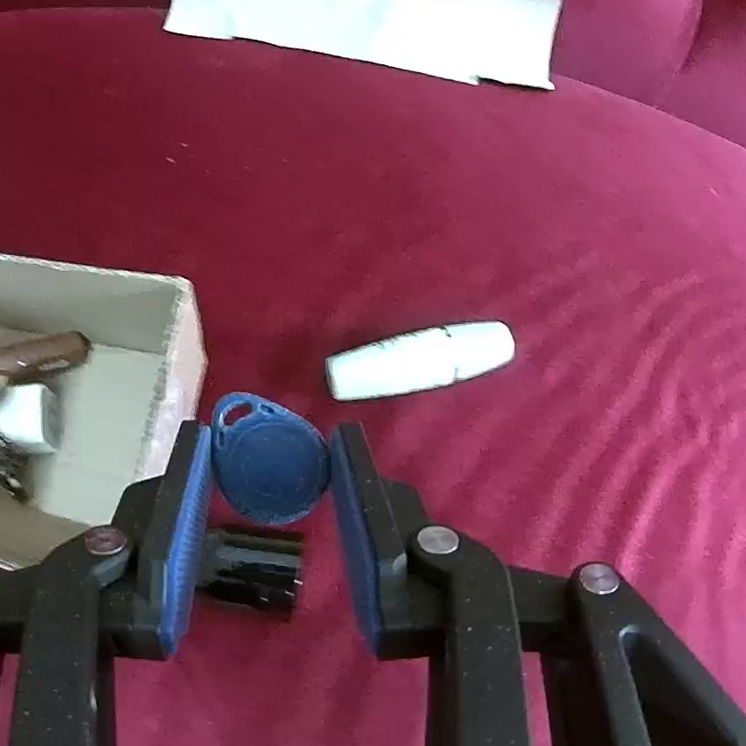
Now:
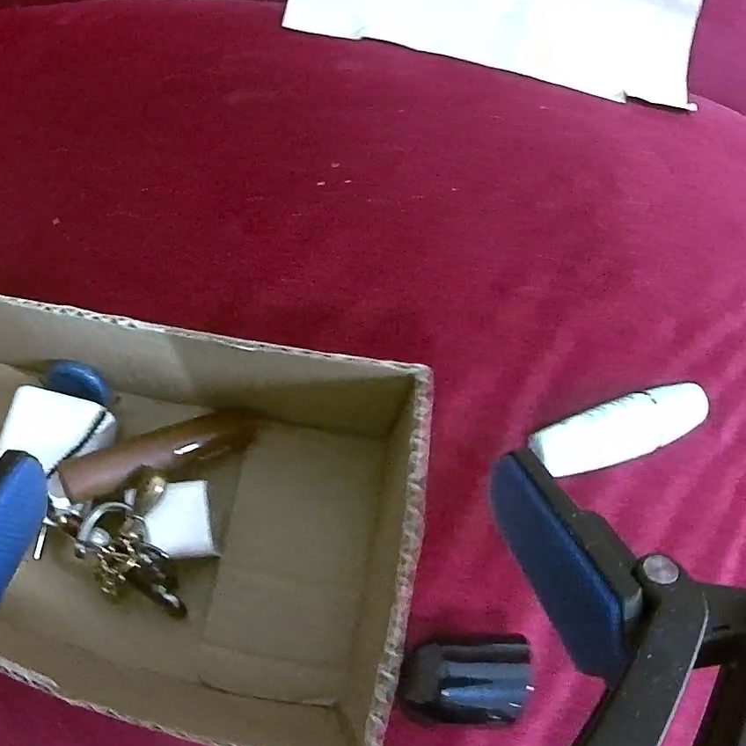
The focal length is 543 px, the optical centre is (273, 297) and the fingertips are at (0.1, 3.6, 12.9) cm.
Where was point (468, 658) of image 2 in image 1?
[242, 541]
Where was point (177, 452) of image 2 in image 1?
[23, 362]
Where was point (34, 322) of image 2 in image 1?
out of view
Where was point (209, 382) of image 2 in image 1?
[46, 304]
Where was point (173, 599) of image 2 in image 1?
[16, 484]
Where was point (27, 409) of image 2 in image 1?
out of view
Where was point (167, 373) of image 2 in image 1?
[17, 299]
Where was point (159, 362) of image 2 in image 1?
[9, 289]
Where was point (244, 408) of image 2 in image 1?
[76, 330]
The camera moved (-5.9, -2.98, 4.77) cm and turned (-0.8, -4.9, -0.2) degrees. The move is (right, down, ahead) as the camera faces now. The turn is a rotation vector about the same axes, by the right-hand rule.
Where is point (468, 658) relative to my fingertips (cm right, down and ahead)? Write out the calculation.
Same point in image 1: (242, 541)
Lens distortion: too large to triangulate
Depth ≈ 13.9 cm
Right of the camera ≈ 6.3 cm
Down from the camera ≈ 11.7 cm
From the fingertips = (right, down, depth) - fingertips = (6.3, 11.7, 13.9) - (0.1, 3.6, 12.9) = (6.2, 8.1, 1.0) cm
Between the fingers? no
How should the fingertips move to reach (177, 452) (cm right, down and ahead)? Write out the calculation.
Same point in image 1: (23, 362)
Lens distortion: noticeable, but triangulation still works here
Without the rotation = (23, 362) rotated by (0.8, 4.9, 0.2) degrees = (77, 351)
Parallax in y = 351 - 452 = -101 px
Pixels from centre = 351 - 297 = 54 px
Depth = (focal length · move down - pixels from centre · move ahead) / parallax = (543 · (-2.98) - 54 · 4.77) / (-101) = (-1618.14 - 257.58) / (-101) = -1875.72 / (-101) = 18.6 cm
Right of the camera ≈ -3.4 cm
Down from the camera ≈ 5.5 cm
From the fingertips = (right, down, depth) - fingertips = (-3.4, 5.5, 18.6) - (0.1, 3.6, 12.9) = (-3.5, 1.9, 5.7) cm
Between the fingers? no
